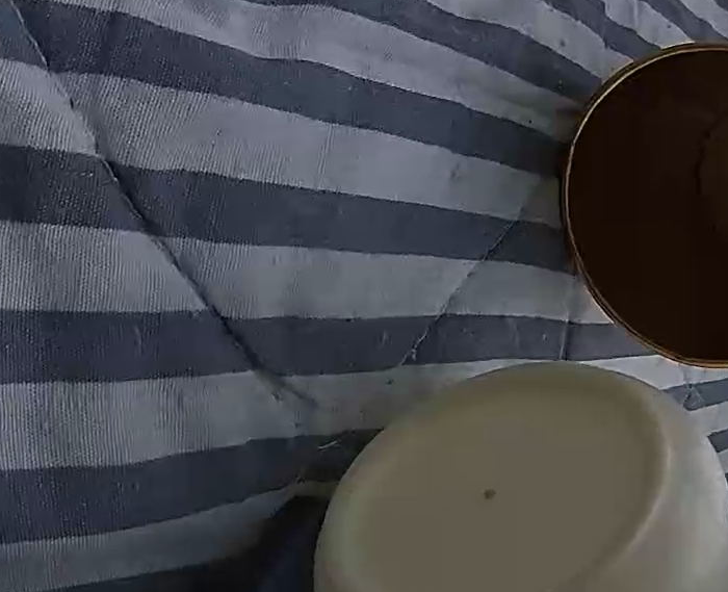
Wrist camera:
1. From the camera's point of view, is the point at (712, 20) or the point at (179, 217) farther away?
The point at (712, 20)
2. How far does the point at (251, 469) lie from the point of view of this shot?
10.7 cm
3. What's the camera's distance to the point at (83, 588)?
8.9 cm
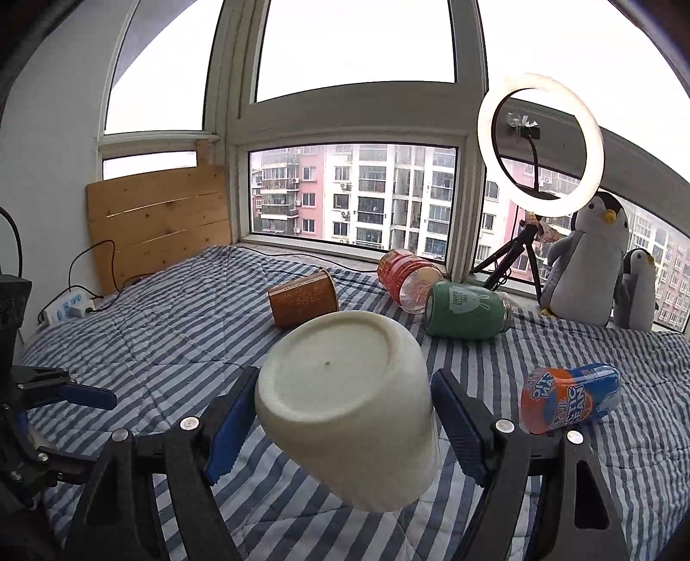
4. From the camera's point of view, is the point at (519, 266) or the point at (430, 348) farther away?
The point at (519, 266)
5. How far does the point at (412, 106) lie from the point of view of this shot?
45.9 cm
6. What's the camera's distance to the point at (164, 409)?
20.9 cm
